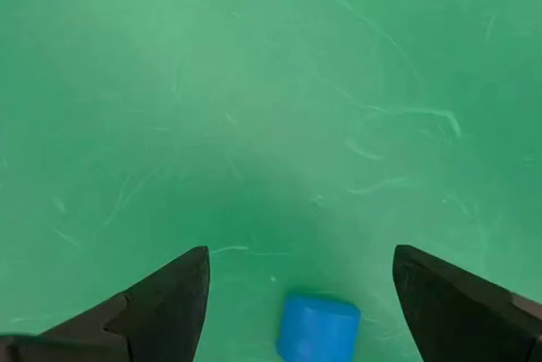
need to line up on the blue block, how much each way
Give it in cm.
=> Right: 1.5 cm / down: 5.5 cm.
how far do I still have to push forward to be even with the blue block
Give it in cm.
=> 4.0 cm.
